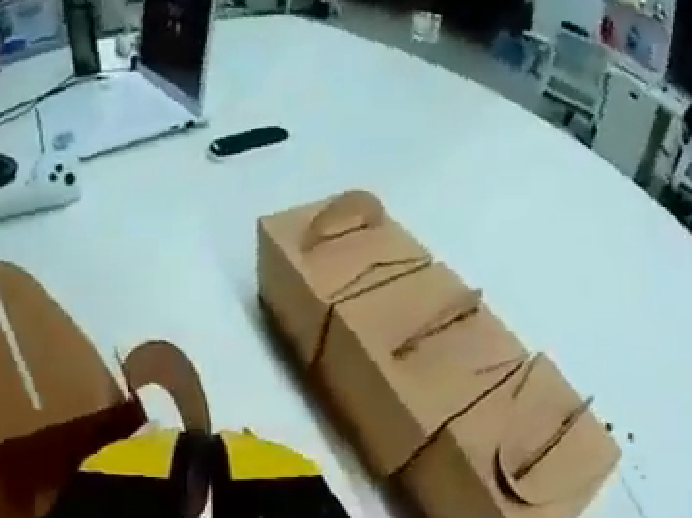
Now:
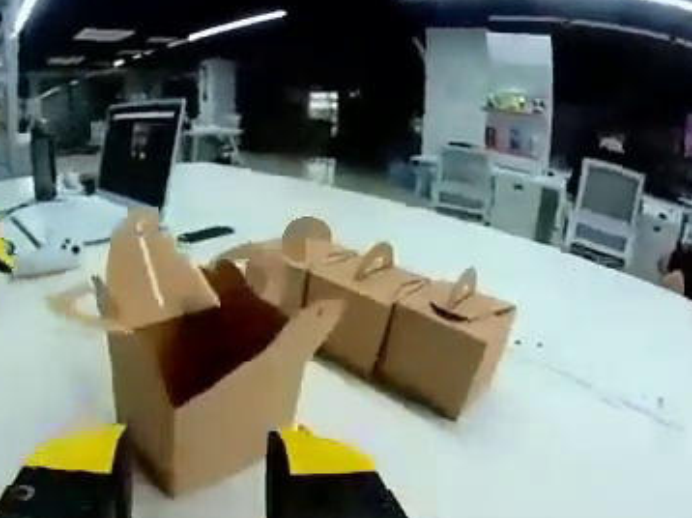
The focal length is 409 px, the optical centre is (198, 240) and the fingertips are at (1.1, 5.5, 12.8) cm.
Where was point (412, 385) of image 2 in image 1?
out of view
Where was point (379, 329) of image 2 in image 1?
[411, 446]
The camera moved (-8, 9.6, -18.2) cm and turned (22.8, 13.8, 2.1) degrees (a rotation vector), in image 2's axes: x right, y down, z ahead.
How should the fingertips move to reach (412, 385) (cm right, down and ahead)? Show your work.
Match in image 1: out of view, so can't triangulate
Depth ≈ 30.8 cm
Right of the camera ≈ 18.9 cm
Down from the camera ≈ 12.8 cm
From the fingertips = (right, down, depth) - fingertips = (18.9, 12.8, 30.8) - (1.1, 5.5, 12.8) = (17.8, 7.3, 18.0) cm
If I closed now, would that point be between the fingertips? no
